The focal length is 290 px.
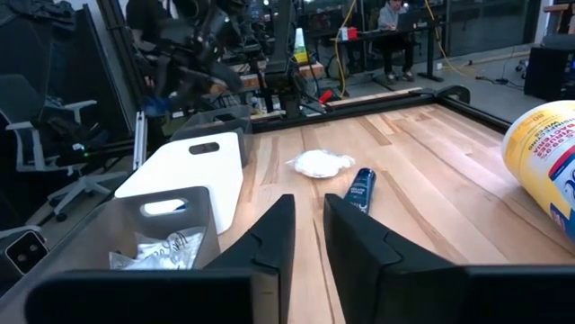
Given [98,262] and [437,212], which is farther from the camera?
[437,212]

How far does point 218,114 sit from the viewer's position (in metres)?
0.72

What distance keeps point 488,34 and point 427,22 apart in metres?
1.38

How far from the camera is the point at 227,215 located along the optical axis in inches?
15.66

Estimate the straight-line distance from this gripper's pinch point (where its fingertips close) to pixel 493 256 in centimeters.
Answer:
27.0

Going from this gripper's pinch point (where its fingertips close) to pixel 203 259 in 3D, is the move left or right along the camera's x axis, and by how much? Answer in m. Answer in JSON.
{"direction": "left", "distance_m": 0.095}

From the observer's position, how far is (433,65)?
423.0 cm

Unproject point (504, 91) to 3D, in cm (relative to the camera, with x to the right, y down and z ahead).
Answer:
(250.2, -82.1, 334.2)

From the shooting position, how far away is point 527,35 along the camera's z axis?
14.077ft

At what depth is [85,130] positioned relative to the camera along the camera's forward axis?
0.82 m

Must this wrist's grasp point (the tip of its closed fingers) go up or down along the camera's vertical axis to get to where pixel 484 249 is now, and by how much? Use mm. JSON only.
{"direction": "down", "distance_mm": 69}

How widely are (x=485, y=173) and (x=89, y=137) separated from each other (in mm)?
945

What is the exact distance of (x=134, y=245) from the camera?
13.89 inches

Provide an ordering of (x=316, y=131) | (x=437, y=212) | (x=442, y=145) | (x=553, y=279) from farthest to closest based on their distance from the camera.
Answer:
(x=316, y=131)
(x=442, y=145)
(x=437, y=212)
(x=553, y=279)

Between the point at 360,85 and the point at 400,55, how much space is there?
0.74 meters

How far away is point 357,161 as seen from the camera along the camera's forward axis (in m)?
0.52

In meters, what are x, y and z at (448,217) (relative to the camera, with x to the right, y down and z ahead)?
(0.192, 0.065, 0.346)

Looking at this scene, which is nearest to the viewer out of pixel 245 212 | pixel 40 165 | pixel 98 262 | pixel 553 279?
pixel 553 279

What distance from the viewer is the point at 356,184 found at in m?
0.40

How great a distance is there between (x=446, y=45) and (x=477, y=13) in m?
0.58

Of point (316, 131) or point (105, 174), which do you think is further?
point (105, 174)

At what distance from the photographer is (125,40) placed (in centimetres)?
66.9

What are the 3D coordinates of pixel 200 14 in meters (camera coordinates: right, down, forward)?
(-0.142, -0.244, 0.482)

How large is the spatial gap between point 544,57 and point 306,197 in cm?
370.9

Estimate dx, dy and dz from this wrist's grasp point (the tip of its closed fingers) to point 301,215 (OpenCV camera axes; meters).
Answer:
(0.009, 0.053, 0.291)

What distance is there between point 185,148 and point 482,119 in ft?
1.89

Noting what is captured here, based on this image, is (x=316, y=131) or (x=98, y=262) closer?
(x=98, y=262)
